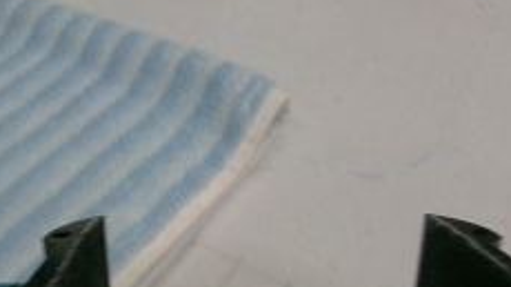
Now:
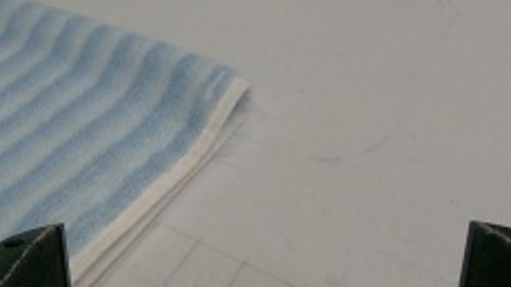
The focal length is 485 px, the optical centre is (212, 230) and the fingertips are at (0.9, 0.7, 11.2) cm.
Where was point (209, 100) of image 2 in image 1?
[246, 112]
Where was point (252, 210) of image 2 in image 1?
[293, 229]
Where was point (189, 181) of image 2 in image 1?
[227, 198]
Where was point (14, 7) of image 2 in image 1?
[40, 11]
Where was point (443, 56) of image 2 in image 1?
[485, 63]
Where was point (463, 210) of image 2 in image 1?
out of view
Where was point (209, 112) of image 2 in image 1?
[247, 124]
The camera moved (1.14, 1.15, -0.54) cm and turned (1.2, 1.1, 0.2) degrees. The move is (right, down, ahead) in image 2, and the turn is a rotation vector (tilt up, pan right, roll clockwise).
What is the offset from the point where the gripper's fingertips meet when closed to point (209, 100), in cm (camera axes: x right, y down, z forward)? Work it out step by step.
Same point in image 1: (246, 112)
Lens distortion: small
Without the rotation = (246, 112) rotated by (-1.2, -1.1, -0.2) degrees = (236, 123)
Shift in x = 236 - 209 = 27 px
Pixels from centre = 236 - 212 = 24 px
Depth = (focal length × move right - pixels from centre × move ahead) / shift = (485 × 1.14 - 24 × (-0.54)) / 27 = (552.9 - (-12.96)) / 27 = 565.86 / 27 = 21.0 cm
Right of the camera = (x - centre x) × depth / focal length = (209 - 212) × 21.0 / 485 = -0.1 cm
Down from the camera = (y - centre y) × depth / focal length = (100 - 230) × 21.0 / 485 = -5.6 cm
From the fingertips = (right, down, depth) - fingertips = (-0.1, -5.6, 21.0) - (0.9, 0.7, 11.2) = (-1.0, -6.3, 9.8) cm
Between the fingers? no
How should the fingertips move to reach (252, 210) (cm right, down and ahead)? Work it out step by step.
Same point in image 1: (293, 229)
Lens distortion: small
Without the rotation = (293, 229) rotated by (-1.2, -1.1, -0.2) degrees = (283, 239)
Shift in x = 283 - 252 = 31 px
Pixels from centre = 283 - 212 = 71 px
Depth = (focal length × move right - pixels from centre × move ahead) / shift = (485 × 1.14 - 71 × (-0.54)) / 31 = (552.9 - (-38.34)) / 31 = 591.24 / 31 = 19.1 cm
Right of the camera = (x - centre x) × depth / focal length = (252 - 212) × 19.1 / 485 = 1.6 cm
Down from the camera = (y - centre y) × depth / focal length = (210 - 230) × 19.1 / 485 = -0.8 cm
From the fingertips = (right, down, depth) - fingertips = (1.6, -0.8, 19.1) - (0.9, 0.7, 11.2) = (0.7, -1.5, 7.9) cm
Between the fingers? no
